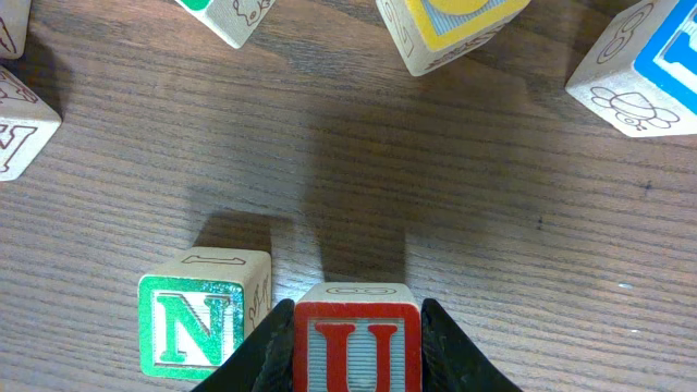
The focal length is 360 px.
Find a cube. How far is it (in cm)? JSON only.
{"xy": [356, 353], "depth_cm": 7.7}
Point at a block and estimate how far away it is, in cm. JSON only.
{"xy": [633, 82], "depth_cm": 9.2}
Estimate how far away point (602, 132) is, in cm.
11.9
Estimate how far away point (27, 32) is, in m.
0.118
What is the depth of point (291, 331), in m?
0.083
